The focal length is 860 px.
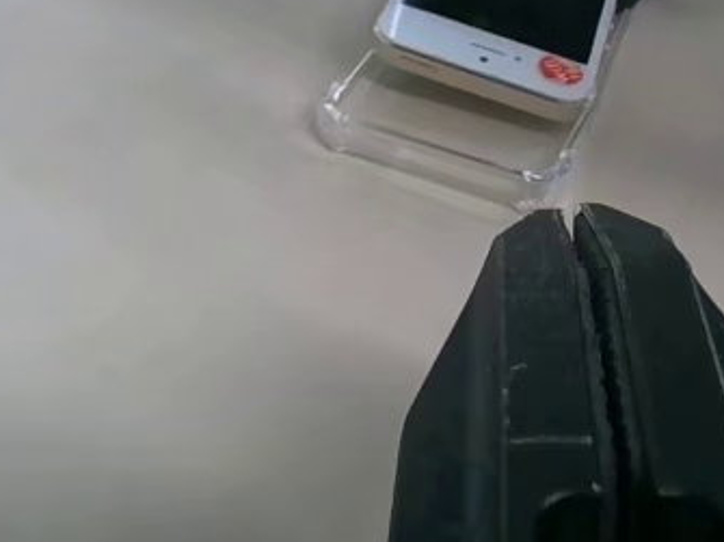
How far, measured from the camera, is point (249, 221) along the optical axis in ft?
0.567

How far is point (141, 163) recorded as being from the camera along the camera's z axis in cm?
18.2

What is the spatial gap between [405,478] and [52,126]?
14.7 cm

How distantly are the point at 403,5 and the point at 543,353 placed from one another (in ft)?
0.510

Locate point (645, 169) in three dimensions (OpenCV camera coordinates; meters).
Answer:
(0.065, -0.023, 0.189)

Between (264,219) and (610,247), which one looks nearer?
(610,247)

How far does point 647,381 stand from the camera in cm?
6.4

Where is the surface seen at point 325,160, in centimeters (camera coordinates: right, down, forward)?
(-0.7, -2.4, 18.6)

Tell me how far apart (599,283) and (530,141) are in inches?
4.90

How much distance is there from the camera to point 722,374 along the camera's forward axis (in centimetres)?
6.4

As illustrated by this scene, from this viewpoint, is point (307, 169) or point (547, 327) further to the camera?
point (307, 169)

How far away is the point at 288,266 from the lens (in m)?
0.165

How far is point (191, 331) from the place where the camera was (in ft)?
0.503

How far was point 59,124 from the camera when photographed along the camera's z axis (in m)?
0.187

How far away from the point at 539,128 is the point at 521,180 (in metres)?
0.019

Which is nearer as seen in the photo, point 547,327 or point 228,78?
point 547,327

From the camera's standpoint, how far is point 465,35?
0.659ft
